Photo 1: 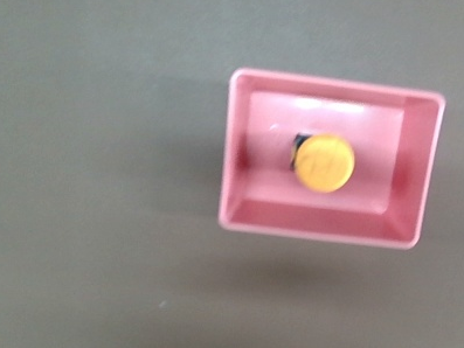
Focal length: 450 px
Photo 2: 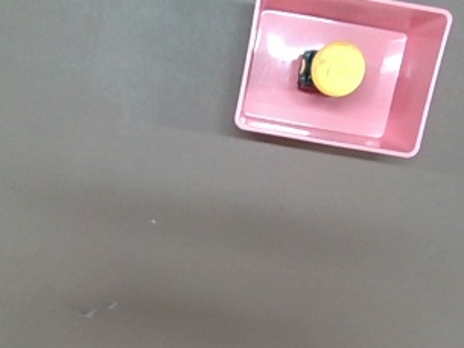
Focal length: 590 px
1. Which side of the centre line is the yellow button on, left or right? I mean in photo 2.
right
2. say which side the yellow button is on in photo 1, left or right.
right
